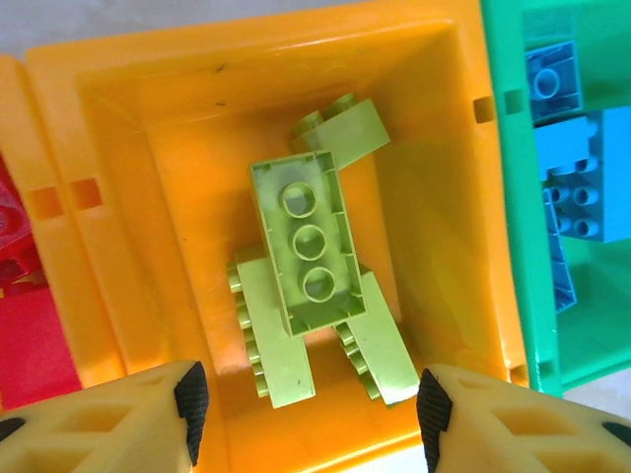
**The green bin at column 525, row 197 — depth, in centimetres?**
Around 12.0 cm.

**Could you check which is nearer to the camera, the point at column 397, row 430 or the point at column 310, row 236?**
The point at column 310, row 236.

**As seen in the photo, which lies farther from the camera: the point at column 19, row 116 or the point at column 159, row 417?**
The point at column 19, row 116.

